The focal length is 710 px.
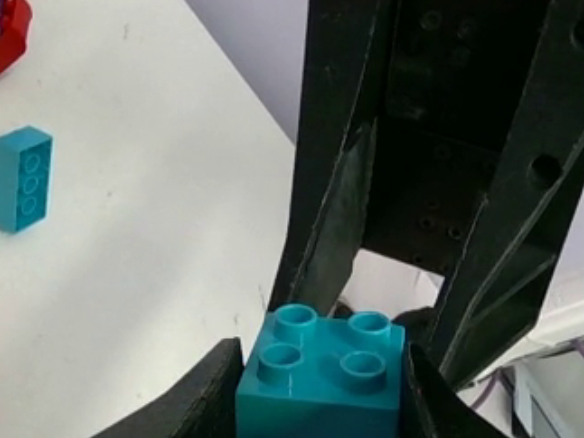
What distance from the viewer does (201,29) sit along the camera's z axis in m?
0.78

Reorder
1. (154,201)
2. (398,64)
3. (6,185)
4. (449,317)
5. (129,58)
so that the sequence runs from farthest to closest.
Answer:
(129,58)
(154,201)
(6,185)
(398,64)
(449,317)

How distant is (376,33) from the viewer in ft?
0.59

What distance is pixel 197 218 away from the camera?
65.5 centimetres

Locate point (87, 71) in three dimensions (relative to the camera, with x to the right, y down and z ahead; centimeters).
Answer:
(-17.0, -12.3, 61.8)

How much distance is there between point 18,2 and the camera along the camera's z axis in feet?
1.63

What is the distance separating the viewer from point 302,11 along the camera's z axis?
78.3cm

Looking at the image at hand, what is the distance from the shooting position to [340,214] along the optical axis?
19.9 cm

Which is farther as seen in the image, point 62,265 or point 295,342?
point 62,265

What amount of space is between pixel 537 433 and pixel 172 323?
2.397ft

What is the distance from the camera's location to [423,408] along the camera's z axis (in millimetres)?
103

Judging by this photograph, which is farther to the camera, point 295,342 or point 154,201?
point 154,201

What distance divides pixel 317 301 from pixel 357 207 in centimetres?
3.2

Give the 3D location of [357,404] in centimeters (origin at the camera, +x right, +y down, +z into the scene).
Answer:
(1.2, 3.3, 12.5)

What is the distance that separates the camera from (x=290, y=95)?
0.84 m

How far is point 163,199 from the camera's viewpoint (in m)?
0.63

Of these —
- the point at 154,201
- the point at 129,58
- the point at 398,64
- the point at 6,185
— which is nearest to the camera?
the point at 398,64

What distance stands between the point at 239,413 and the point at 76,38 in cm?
55.4

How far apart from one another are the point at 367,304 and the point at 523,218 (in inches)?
25.95

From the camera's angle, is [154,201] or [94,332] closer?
[94,332]

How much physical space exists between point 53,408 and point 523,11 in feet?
1.31

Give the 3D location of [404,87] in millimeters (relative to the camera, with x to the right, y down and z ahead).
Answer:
(31, -36, 198)

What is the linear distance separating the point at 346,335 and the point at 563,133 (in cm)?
7.2
